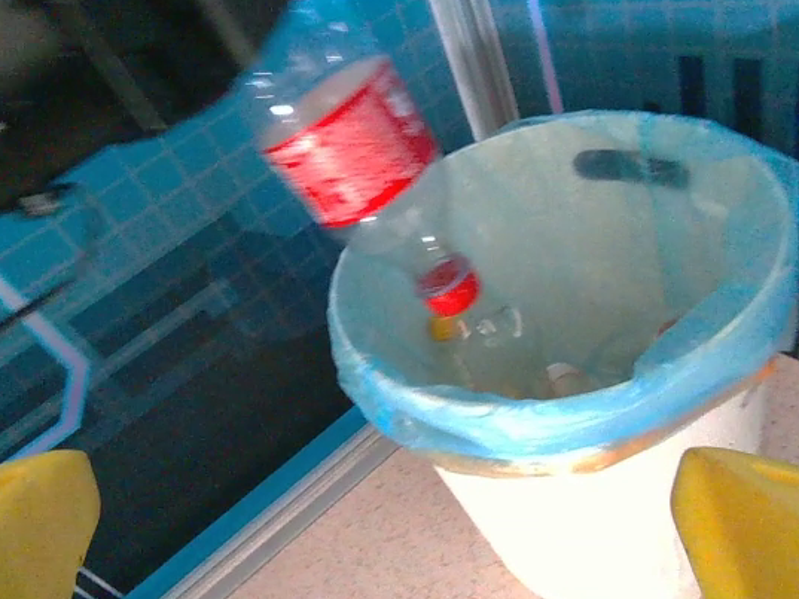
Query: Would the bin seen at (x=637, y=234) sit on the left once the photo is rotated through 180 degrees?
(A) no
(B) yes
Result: (B) yes
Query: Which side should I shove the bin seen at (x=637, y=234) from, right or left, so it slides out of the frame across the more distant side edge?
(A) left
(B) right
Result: (B) right
